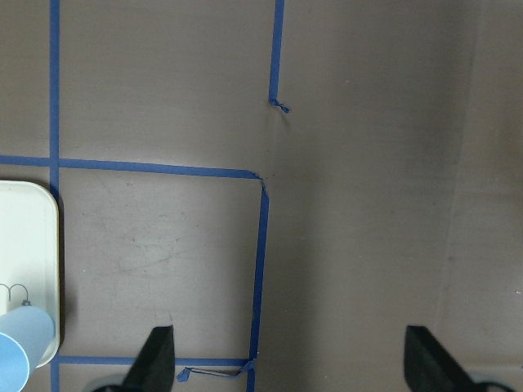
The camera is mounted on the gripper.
How far off are the gripper fingertips from the light-blue IKEA cup? In metres, please. Roughly is fine. Answer in JSON.
Answer:
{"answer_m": 0.36}
